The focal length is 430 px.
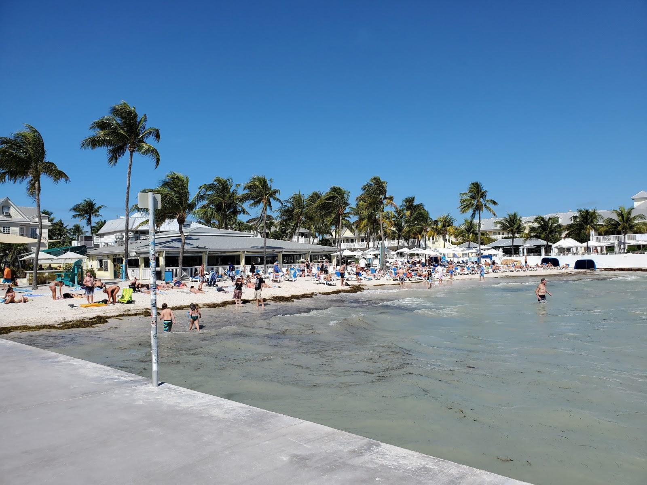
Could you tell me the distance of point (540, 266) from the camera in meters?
53.7

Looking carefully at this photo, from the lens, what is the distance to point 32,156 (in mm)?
23656

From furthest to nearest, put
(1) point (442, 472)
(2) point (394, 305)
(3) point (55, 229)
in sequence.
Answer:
(3) point (55, 229) → (2) point (394, 305) → (1) point (442, 472)

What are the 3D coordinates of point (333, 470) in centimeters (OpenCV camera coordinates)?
(8, 186, 354)

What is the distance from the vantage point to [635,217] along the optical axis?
59.3m

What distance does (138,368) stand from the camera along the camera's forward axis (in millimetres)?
9016

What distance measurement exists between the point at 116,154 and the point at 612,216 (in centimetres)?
7970

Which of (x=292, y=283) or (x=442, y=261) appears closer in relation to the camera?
(x=292, y=283)

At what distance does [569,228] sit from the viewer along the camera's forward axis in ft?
227

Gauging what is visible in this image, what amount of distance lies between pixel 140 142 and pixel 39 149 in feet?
22.3

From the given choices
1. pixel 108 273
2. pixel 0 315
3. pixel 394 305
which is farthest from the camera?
pixel 108 273

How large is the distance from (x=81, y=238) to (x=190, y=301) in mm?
44644

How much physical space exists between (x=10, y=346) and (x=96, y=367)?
3559mm

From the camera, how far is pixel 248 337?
13094 mm

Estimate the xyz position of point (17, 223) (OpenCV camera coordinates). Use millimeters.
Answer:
(-35865, -2207, 50906)

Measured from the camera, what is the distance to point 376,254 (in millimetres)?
49062

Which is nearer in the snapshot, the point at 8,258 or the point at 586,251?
the point at 8,258

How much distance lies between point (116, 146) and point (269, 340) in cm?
2304

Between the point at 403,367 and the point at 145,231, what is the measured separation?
44465mm

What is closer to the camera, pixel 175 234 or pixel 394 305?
pixel 394 305

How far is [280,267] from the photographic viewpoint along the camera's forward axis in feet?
120

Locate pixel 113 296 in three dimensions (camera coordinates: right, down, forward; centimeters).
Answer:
(-903, 233, 1859)

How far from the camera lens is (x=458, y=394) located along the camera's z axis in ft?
26.1
